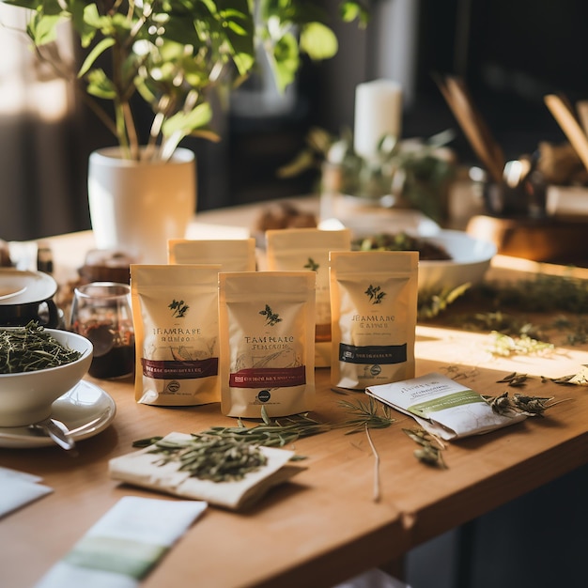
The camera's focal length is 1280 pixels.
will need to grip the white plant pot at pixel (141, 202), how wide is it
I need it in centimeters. 15.7 centimeters
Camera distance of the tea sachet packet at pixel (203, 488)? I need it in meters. 1.063 meters
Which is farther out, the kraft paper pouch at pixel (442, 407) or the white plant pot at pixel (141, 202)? the white plant pot
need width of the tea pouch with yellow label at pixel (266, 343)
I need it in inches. 3.4 inches
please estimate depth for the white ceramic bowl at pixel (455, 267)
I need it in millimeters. 1581 millimeters
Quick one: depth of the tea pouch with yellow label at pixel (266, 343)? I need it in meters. 1.217 meters
